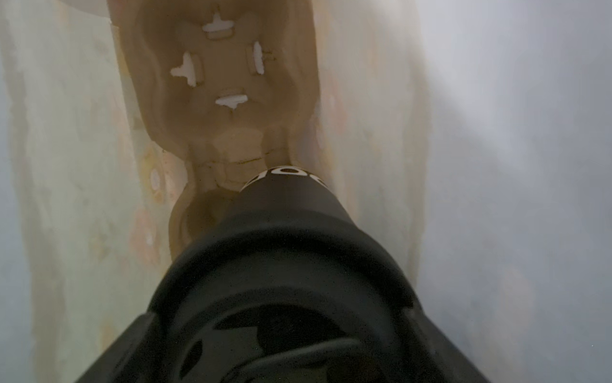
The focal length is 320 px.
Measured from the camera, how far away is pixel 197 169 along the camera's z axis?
20.2 cm

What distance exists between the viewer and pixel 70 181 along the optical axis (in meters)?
0.121

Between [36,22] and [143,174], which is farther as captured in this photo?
[143,174]

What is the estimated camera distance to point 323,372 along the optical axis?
91mm

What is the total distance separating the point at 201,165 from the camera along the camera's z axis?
201 millimetres

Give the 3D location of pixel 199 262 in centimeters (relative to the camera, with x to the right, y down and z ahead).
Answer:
(-2.9, 1.7, 8.8)

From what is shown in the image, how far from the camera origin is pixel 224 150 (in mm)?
199

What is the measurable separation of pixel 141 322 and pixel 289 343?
4.0cm

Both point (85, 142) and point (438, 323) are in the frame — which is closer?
point (85, 142)

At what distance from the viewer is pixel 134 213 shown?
171 millimetres

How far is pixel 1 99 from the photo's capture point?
0.288ft

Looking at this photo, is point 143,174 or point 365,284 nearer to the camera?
point 365,284

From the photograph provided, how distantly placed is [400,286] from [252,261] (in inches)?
1.61

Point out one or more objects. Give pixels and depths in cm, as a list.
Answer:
- lid (281, 369): 8.8 cm
- pulp carrier (220, 64): 20.4 cm

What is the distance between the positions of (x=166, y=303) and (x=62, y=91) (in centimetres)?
9.1

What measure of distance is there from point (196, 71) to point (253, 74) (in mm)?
38

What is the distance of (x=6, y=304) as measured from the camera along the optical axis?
93 millimetres

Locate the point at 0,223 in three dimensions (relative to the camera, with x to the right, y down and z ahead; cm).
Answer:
(-9.0, 0.9, 9.0)
